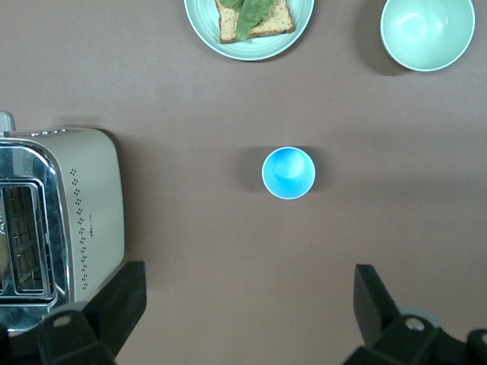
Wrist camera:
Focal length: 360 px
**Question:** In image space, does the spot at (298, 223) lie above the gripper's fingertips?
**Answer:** yes

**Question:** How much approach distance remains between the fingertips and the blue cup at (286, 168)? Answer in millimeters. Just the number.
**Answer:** 426

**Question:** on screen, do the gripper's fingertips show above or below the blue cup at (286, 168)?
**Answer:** below

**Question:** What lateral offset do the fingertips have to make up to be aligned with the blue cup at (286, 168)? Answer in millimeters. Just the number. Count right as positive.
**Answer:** +33

